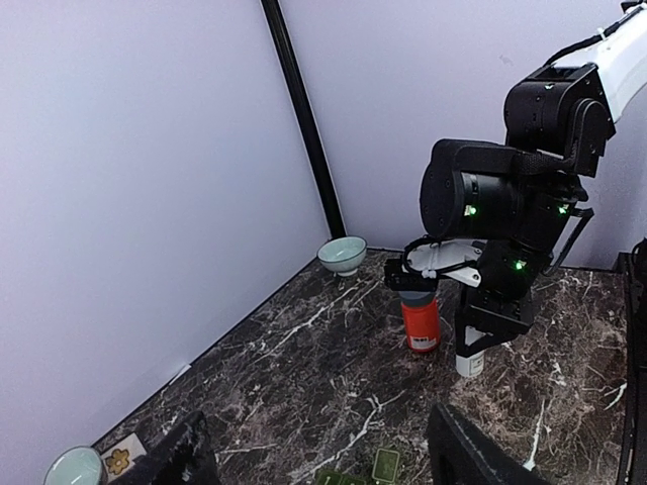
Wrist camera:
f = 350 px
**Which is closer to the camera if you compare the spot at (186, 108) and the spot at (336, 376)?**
The spot at (336, 376)

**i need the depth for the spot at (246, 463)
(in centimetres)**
40.2 centimeters

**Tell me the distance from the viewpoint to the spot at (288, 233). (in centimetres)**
85.5 centimeters

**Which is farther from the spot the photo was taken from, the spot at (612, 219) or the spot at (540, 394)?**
The spot at (612, 219)

